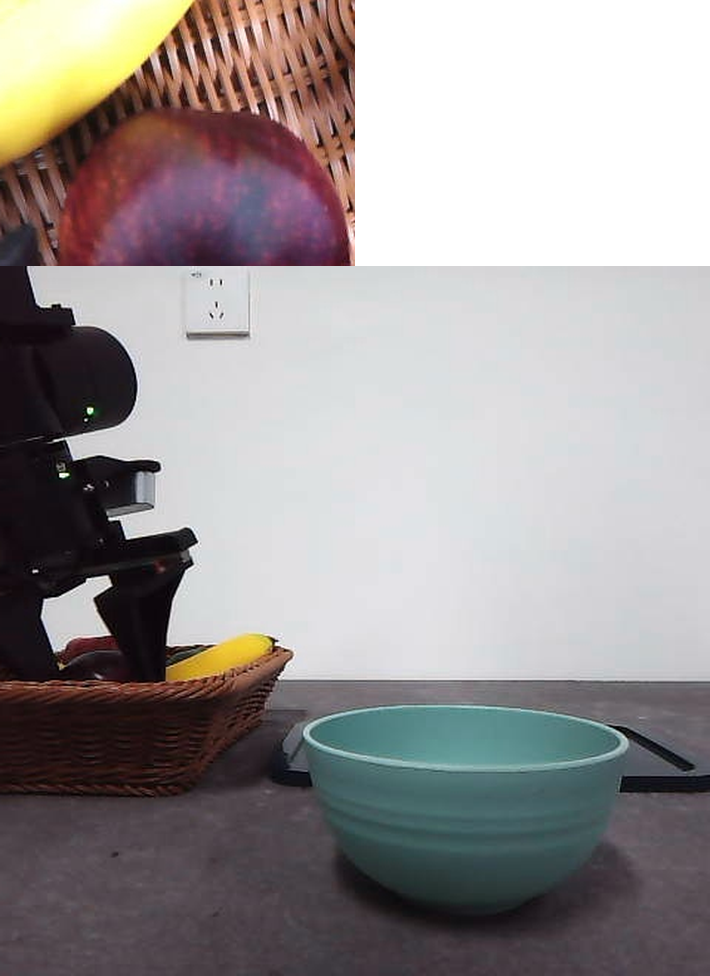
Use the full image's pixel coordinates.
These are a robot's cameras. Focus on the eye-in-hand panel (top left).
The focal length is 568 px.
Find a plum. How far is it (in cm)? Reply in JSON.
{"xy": [203, 253], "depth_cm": 9.8}
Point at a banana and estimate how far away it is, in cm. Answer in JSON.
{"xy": [39, 12], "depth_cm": 11.8}
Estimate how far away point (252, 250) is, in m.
0.10
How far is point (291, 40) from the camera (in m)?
0.17
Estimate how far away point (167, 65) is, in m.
0.17
